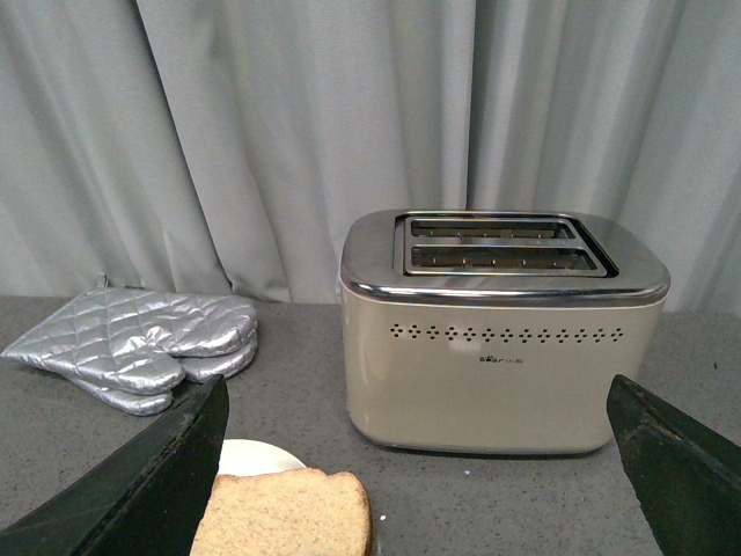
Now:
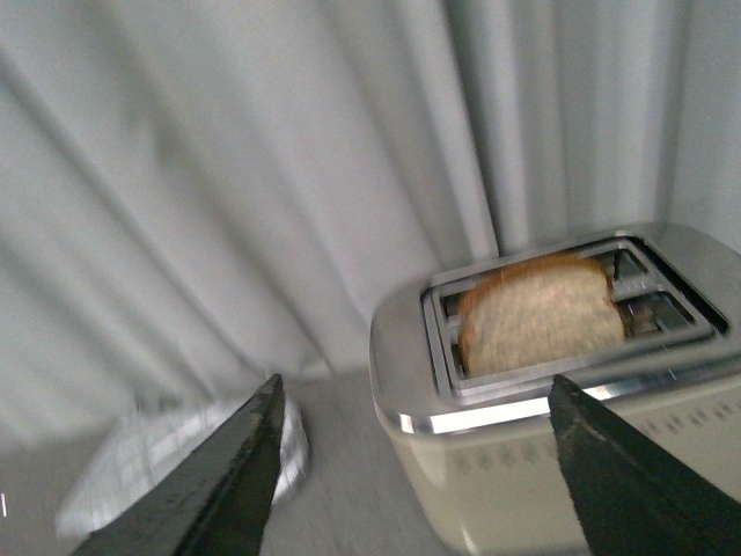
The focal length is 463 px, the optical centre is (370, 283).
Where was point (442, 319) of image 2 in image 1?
[409, 233]
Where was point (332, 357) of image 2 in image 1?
[296, 287]
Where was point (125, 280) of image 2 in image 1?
[140, 154]
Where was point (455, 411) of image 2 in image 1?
[402, 284]
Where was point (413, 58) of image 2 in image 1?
[443, 41]
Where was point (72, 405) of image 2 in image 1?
[41, 264]
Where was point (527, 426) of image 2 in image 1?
[454, 308]
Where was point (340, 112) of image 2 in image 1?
[372, 64]
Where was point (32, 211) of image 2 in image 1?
[81, 64]
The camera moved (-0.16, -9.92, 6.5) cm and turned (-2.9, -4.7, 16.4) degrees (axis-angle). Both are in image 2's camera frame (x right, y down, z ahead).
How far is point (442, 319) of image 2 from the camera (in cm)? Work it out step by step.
Same point in image 1: (409, 233)
Lens distortion: small
Corrected for the turn = (409, 233) rotated by (2.9, 4.7, -16.4) degrees = (428, 194)
Disparity in y = 194 - 319 = -125 px
Pixels from centre = 194 - 283 = -89 px
Depth = (focal length * move down - pixels from centre * move ahead) / disparity = (463 * (-9.92) - (-89) * 6.5) / (-125) = (-4592.96 - (-578.5)) / (-125) = -4014.46 / (-125) = 32.1 cm
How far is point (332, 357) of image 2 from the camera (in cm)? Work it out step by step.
Same point in image 1: (296, 287)
Lens distortion: small
Corrected for the turn = (296, 287) rotated by (2.9, 4.7, -16.4) degrees = (335, 279)
Disparity in y = 279 - 357 = -78 px
Pixels from centre = 279 - 283 = -4 px
Depth = (focal length * move down - pixels from centre * move ahead) / disparity = (463 * (-9.92) - (-4) * 6.5) / (-78) = (-4592.96 - (-26)) / (-78) = -4566.96 / (-78) = 58.6 cm
